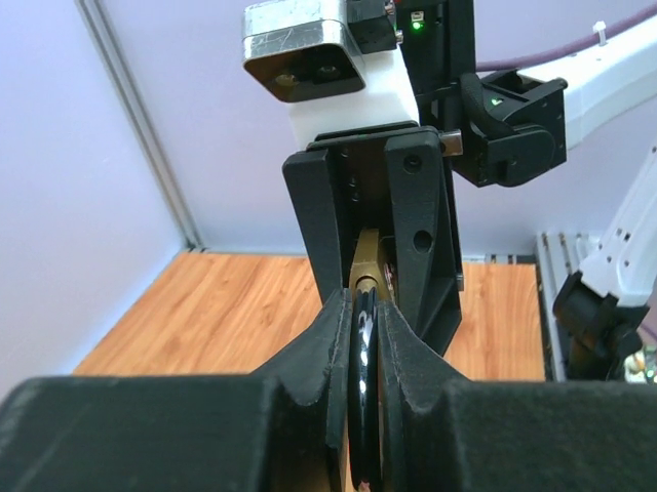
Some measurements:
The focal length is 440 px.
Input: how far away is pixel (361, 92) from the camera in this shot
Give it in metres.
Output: Approximately 0.191 metres.
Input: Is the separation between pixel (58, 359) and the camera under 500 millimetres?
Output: no
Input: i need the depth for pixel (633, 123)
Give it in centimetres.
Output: Estimated at 63.7 centimetres.
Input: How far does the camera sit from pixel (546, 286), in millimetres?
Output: It's about 679 millimetres away.
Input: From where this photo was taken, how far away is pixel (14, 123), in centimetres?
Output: That's 66.5 centimetres.
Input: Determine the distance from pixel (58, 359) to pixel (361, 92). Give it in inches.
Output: Around 28.8 inches, point to point.
